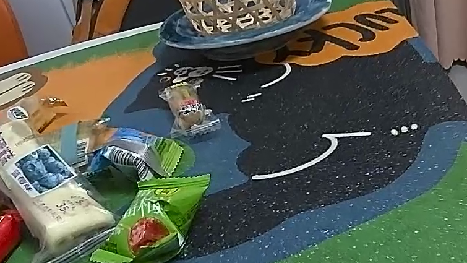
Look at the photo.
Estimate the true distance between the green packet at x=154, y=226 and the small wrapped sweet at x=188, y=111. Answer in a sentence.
The distance separating the green packet at x=154, y=226 and the small wrapped sweet at x=188, y=111 is roughly 11.1 centimeters.
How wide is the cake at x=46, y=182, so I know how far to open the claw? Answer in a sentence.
Edge to edge, the cake at x=46, y=182 spans 3.9 centimeters.
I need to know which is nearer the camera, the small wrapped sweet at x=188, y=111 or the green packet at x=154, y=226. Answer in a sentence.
Between the small wrapped sweet at x=188, y=111 and the green packet at x=154, y=226, the one that comes first in depth is the green packet.
